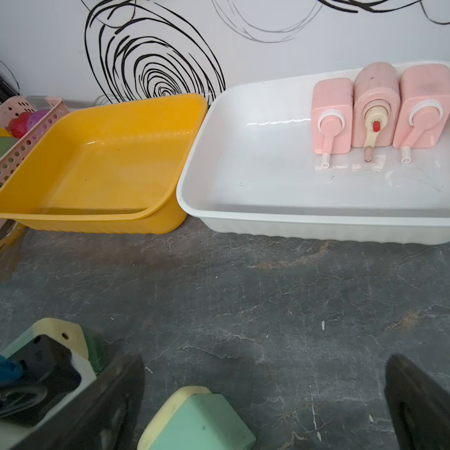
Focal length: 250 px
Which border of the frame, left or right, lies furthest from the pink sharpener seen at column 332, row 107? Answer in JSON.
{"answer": "left"}

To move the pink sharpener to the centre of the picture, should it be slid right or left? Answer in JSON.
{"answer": "left"}

